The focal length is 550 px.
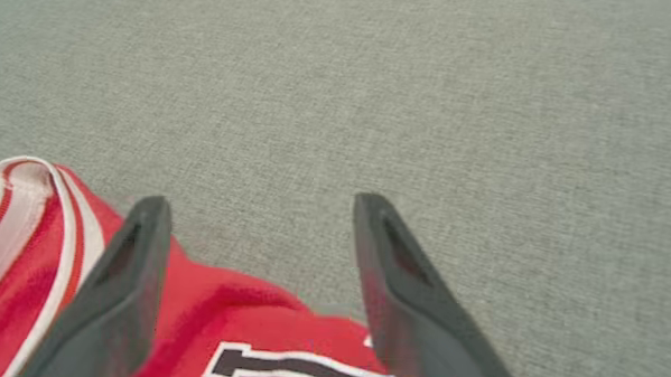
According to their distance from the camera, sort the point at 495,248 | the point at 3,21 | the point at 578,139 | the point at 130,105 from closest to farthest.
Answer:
the point at 495,248
the point at 578,139
the point at 130,105
the point at 3,21

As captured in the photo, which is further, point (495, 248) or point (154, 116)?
point (154, 116)

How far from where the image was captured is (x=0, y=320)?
17.5cm

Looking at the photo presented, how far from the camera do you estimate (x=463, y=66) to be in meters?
0.286

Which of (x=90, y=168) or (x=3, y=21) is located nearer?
(x=90, y=168)

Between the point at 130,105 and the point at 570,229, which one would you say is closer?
the point at 570,229

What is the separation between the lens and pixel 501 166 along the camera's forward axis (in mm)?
241

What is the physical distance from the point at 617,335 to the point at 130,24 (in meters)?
0.309

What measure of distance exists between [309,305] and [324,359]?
0.183 feet

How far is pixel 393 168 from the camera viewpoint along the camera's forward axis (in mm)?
244

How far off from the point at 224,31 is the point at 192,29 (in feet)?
0.073

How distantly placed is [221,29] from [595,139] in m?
0.206

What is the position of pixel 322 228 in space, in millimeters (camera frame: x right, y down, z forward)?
(-6, 16, 227)

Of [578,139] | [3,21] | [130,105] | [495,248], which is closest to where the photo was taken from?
[495,248]

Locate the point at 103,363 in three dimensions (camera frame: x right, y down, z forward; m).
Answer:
(-0.031, 0.024, 0.072)

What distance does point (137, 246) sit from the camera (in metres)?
0.091

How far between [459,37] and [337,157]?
105 millimetres

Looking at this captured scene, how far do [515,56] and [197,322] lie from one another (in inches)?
8.17

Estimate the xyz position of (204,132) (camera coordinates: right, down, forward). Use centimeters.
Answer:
(-6.4, -2.7, 26.7)

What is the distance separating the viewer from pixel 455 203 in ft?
0.754

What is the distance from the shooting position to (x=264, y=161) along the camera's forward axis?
0.252 meters

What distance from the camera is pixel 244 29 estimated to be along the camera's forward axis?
325mm

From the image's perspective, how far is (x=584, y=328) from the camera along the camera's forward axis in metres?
0.197
